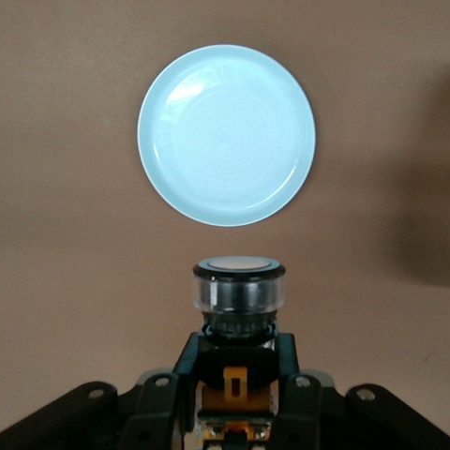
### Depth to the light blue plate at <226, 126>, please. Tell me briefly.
Along the camera's viewing axis, the light blue plate at <226, 126> is 390 mm out.

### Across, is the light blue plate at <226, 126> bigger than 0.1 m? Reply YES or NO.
YES

